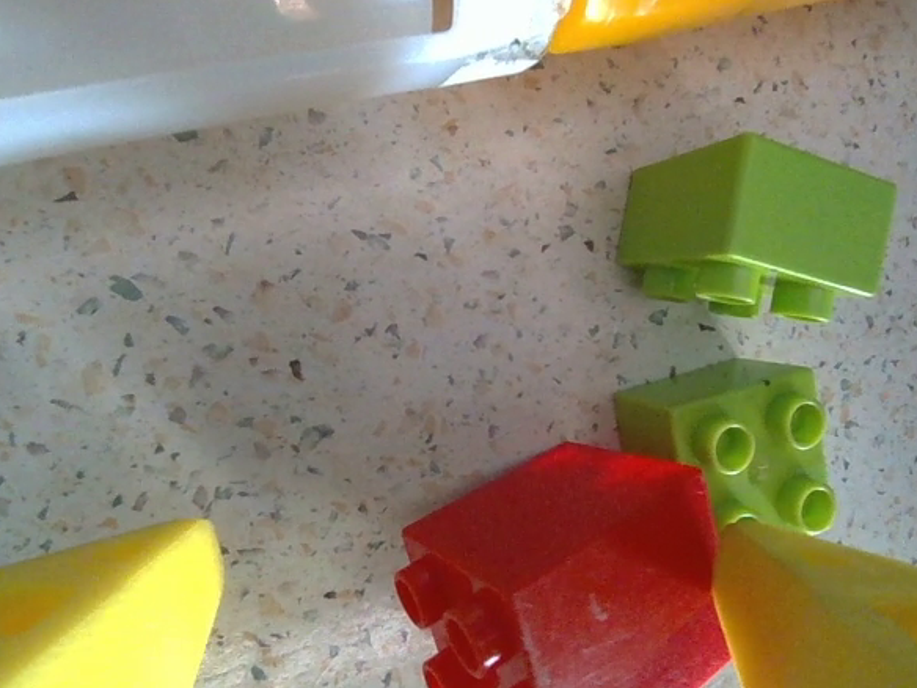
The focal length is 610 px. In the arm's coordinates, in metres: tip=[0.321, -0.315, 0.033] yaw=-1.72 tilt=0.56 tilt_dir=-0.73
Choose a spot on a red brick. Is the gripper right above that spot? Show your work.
Red brick: pixel (583, 566)
Spot straight below the gripper: (465, 553)
Error right in the picture ≈ 0.013 m
Error up in the picture ≈ 0.001 m
Picture right, in the arm's axes = (cos(yaw), sin(yaw)) = (cos(-1.72), sin(-1.72)) = (-0.149, -0.989)
Picture up, in the arm's axes = (-sin(yaw), cos(yaw)) = (0.989, -0.149)
Move = error right · picture right + error up · picture up = 0.013 · (-0.149, -0.989) + 0.001 · (0.989, -0.149) = (-0.001, -0.013) m
Goal = tip + move = (0.321, -0.315) + (-0.001, -0.013) = (0.320, -0.328) m
Distance to move = √((-0.001)² + (-0.013)²) = 0.013 m
Lined up (within 0.02 m)? 0.013 < 0.02, so yes
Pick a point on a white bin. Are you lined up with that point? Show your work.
White bin: pixel (190, 47)
Spot straight below the gripper: (465, 553)
Error right in the picture ≈ -0.037 m
Error up in the picture ≈ 0.065 m
Picture right, in the arm's axes = (cos(yaw), sin(yaw)) = (cos(-1.72), sin(-1.72)) = (-0.149, -0.989)
Picture up, in the arm's axes = (-sin(yaw), cos(yaw)) = (0.989, -0.149)
Move = error right · picture right + error up · picture up = -0.037 · (-0.149, -0.989) + 0.065 · (0.989, -0.149) = (0.070, 0.027) m
Goal = tip + move = (0.321, -0.315) + (0.070, 0.027) = (0.391, -0.288) m
Distance to move = √(0.070² + 0.027²) = 0.075 m
Lined up (within 0.02 m)? 0.075 ≥ 0.02, so no
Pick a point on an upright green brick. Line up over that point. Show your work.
Upright green brick: pixel (740, 448)
Spot straight below the gripper: (465, 553)
Error right in the picture ≈ 0.049 m
Error up in the picture ≈ 0.013 m
Picture right, in the arm's axes = (cos(yaw), sin(yaw)) = (cos(-1.72), sin(-1.72)) = (-0.149, -0.989)
Picture up, in the arm's axes = (-sin(yaw), cos(yaw)) = (0.989, -0.149)
Move = error right · picture right + error up · picture up = 0.049 · (-0.149, -0.989) + 0.013 · (0.989, -0.149) = (0.006, -0.050) m
Goal = tip + move = (0.321, -0.315) + (0.006, -0.050) = (0.327, -0.365) m
Distance to move = √(0.006² + (-0.050)²) = 0.050 m
Already lined up (within 0.02 m)? 0.050 ≥ 0.02, so no
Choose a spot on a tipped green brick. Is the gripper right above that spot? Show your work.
Tipped green brick: pixel (756, 220)
Spot straight below the gripper: (465, 553)
Error right in the picture ≈ 0.042 m
Error up in the picture ≈ 0.051 m
Picture right, in the arm's axes = (cos(yaw), sin(yaw)) = (cos(-1.72), sin(-1.72)) = (-0.149, -0.989)
Picture up, in the arm's axes = (-sin(yaw), cos(yaw)) = (0.989, -0.149)
Move = error right · picture right + error up · picture up = 0.042 · (-0.149, -0.989) + 0.051 · (0.989, -0.149) = (0.044, -0.049) m
Goal = tip + move = (0.321, -0.315) + (0.044, -0.049) = (0.365, -0.364) m
Distance to move = √(0.044² + (-0.049)²) = 0.066 m
Lined up (within 0.02 m)? 0.066 ≥ 0.02, so no
